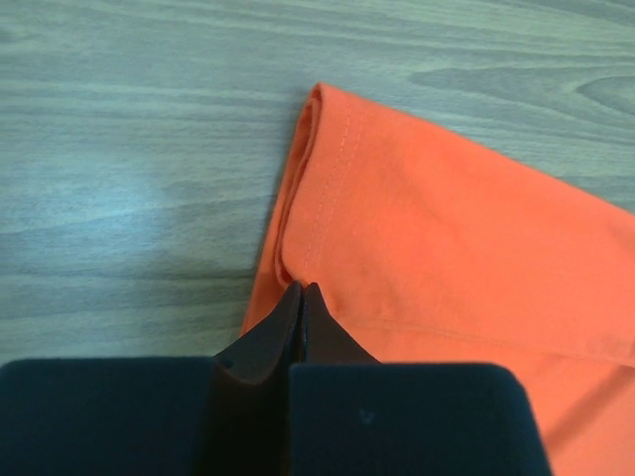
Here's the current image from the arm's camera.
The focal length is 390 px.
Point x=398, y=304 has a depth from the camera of 17.4 cm.
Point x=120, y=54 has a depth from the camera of 13.6 cm.
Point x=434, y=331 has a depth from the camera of 18.2 cm.
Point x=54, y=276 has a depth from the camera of 13.8 cm.
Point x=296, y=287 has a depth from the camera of 13.8 cm.
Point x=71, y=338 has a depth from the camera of 14.3 cm.
